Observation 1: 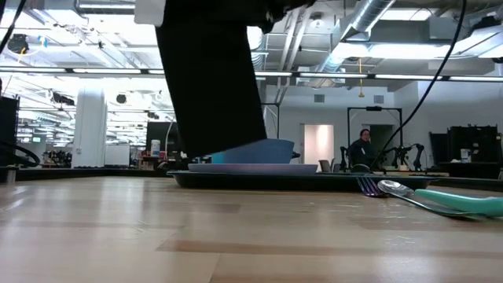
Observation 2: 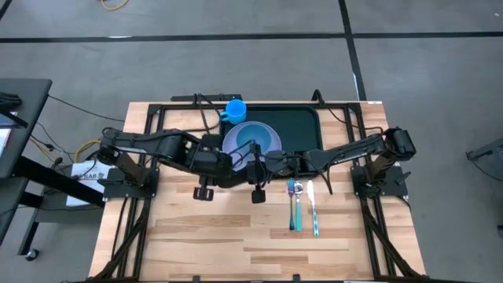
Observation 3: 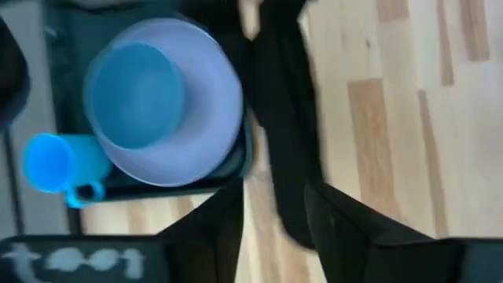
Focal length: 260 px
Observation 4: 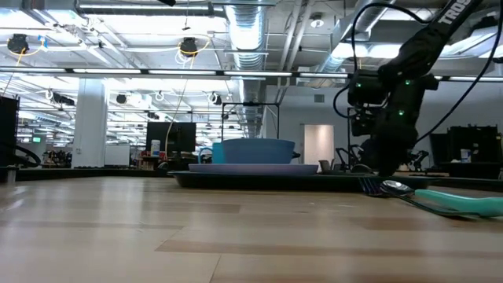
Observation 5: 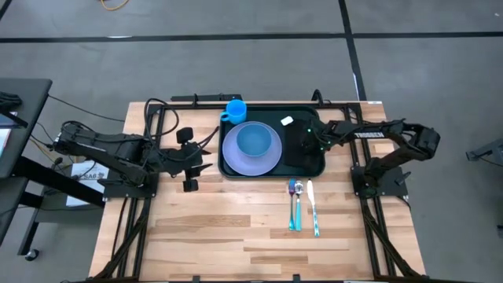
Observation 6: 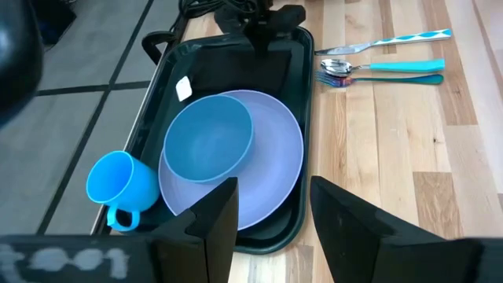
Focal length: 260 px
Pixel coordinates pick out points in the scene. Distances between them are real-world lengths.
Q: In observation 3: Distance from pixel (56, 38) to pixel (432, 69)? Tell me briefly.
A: Around 0.617 m.
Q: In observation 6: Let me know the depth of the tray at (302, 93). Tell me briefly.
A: It's 0.465 m away.
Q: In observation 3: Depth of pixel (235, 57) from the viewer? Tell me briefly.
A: About 0.378 m from the camera.
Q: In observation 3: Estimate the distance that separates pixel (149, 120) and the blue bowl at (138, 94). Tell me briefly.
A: It's about 0.043 m.
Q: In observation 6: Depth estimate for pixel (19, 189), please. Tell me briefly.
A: Maybe 1.848 m.
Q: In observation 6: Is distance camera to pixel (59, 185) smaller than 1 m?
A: no
